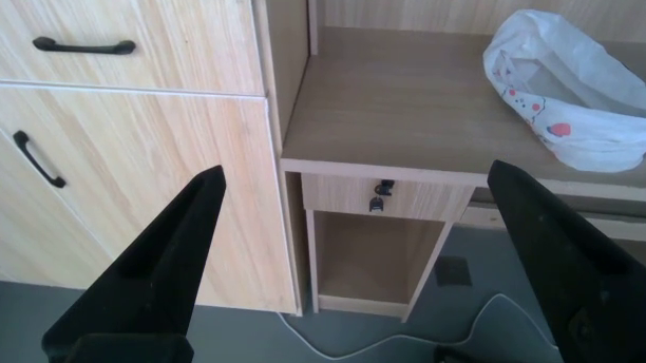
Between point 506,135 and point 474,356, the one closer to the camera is point 506,135.
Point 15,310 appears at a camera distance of 111.8 centimeters.
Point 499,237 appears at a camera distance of 123.8 centimeters.
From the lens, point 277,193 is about 61.5 centimeters away.
